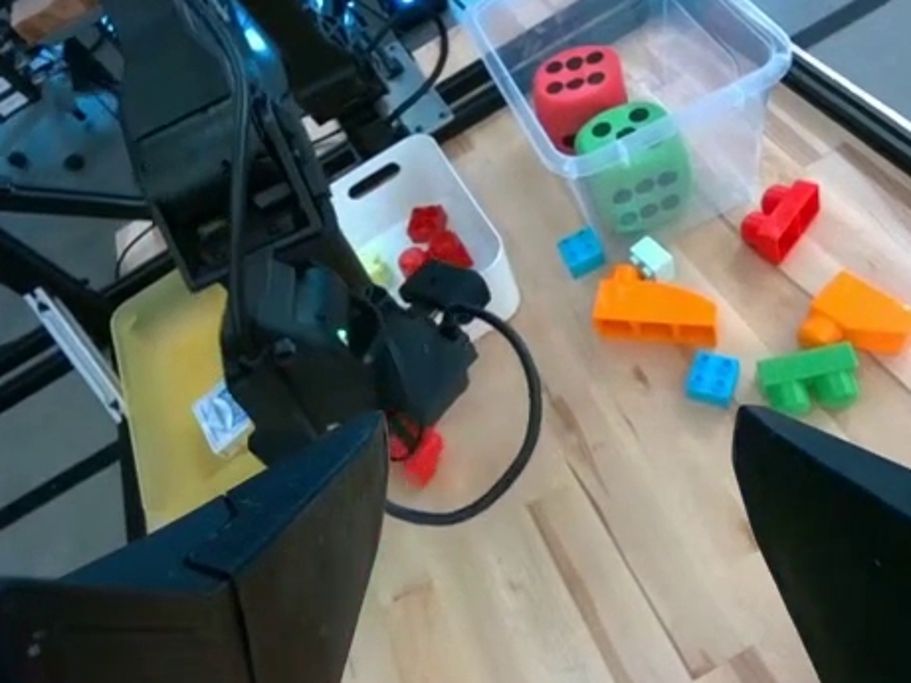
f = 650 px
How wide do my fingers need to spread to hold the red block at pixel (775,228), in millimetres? 42 mm
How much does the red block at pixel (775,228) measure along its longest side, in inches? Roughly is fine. 3 in
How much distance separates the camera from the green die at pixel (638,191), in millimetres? 497 mm
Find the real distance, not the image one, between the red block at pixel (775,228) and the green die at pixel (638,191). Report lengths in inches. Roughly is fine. 4 in
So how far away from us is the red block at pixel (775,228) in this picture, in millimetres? 502 mm
